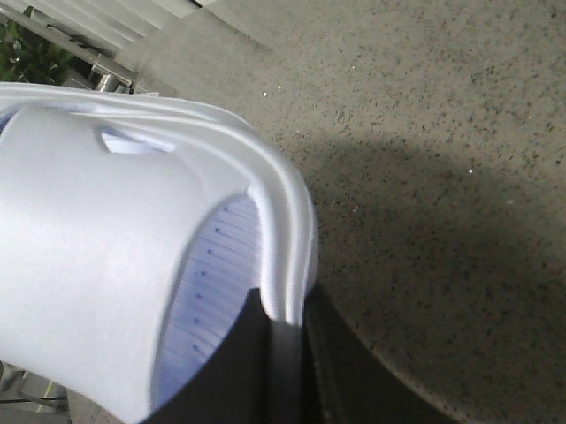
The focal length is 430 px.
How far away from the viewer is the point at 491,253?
0.21 m

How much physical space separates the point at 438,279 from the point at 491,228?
3.6cm

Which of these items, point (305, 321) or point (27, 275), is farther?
point (27, 275)

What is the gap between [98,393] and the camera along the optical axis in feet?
0.43

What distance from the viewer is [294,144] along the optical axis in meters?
0.38

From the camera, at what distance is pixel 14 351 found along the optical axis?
0.14m

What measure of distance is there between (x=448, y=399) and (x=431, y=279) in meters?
0.06

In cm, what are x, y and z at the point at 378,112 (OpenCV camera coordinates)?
(6.5, -6.4, 30.9)

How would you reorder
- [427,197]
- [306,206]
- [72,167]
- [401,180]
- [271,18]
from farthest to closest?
[271,18], [401,180], [427,197], [72,167], [306,206]

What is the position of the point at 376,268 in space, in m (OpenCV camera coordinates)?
(0.053, 0.039, 0.255)

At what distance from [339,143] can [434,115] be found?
0.08 meters

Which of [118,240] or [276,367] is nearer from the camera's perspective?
[276,367]

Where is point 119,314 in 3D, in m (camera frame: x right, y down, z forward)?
(-0.048, 0.032, 0.125)

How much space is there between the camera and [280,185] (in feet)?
0.38

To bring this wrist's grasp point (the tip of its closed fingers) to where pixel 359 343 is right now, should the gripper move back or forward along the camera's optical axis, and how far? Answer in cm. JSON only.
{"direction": "back", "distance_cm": 3.2}

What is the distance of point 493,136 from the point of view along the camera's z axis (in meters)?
0.23

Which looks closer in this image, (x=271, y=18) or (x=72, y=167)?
(x=72, y=167)

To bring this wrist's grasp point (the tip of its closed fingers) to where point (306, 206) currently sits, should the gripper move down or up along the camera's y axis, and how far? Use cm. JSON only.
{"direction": "up", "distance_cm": 3.1}

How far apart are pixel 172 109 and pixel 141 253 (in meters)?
0.06

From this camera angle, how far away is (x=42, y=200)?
13.5 cm

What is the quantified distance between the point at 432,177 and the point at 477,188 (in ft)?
0.10

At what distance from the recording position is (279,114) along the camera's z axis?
42.5cm

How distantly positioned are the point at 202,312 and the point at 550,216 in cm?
15.5

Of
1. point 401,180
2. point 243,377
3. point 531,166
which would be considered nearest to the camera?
point 243,377

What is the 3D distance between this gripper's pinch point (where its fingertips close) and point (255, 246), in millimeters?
22

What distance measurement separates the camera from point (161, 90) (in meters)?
0.82

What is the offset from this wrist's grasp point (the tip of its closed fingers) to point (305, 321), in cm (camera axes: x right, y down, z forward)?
(0.3, -0.6, -2.4)
